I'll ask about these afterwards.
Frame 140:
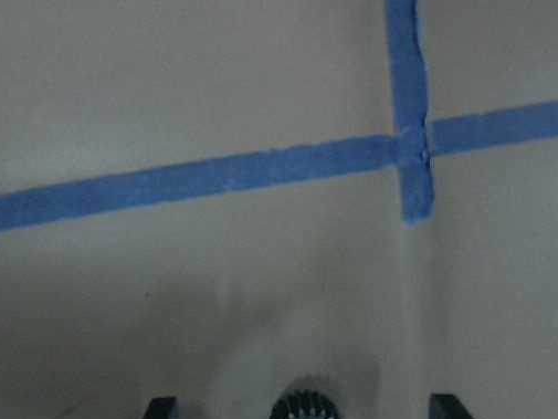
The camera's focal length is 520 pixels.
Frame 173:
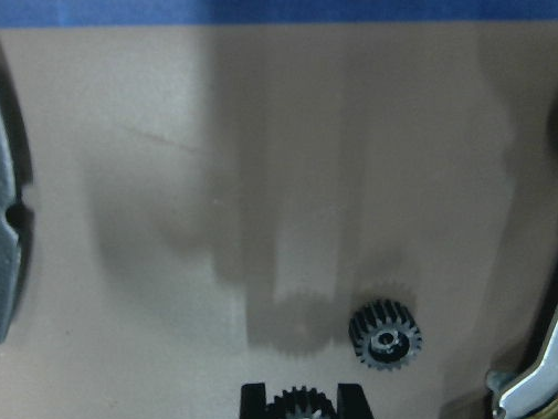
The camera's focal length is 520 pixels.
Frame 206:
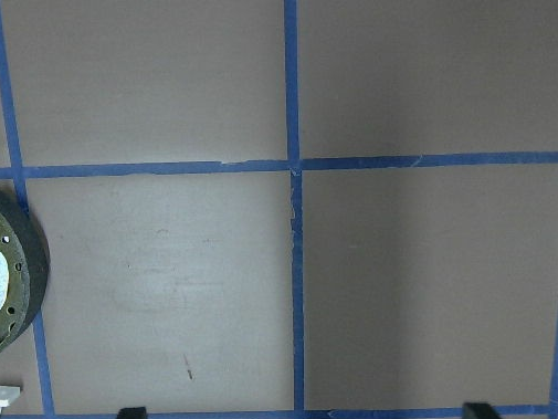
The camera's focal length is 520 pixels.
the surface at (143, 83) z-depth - 42.5 cm
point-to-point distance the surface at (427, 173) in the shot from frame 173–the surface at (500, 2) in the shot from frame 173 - 4.9 cm
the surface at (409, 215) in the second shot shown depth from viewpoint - 16.2 cm
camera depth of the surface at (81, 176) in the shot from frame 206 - 44.2 cm
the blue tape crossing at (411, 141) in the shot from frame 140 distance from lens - 14.7 cm
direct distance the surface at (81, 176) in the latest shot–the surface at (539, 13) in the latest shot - 39.6 cm
